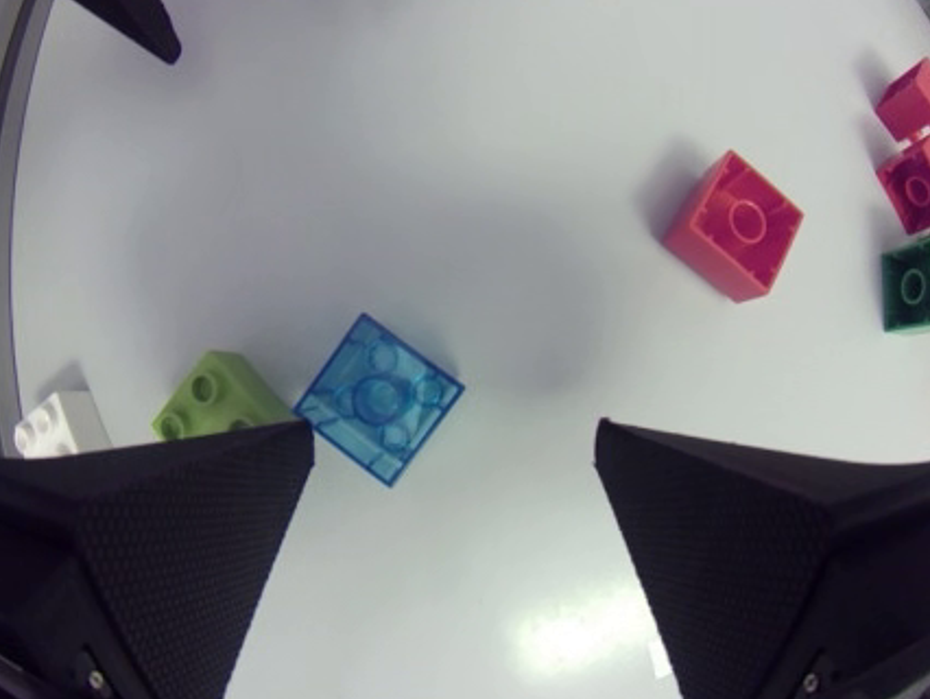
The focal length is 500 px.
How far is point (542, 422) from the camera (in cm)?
13.9
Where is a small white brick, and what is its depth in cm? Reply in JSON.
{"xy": [60, 429], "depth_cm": 12.1}
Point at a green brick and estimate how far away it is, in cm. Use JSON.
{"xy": [225, 398], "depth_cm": 12.2}
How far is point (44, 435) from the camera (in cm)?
11.8
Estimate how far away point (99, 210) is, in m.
0.151
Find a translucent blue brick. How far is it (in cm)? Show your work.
Location: (380, 396)
Opposite edges: (327, 362), (427, 437)
Size in pixels = sqrt((427 - 327)^2 + (437 - 362)^2) = 125 px
Actual size ≈ 3.1 cm
Distance from the camera = focal length * actual size / size in pixels = 500 * 3.1 / 125 = 12.4 cm
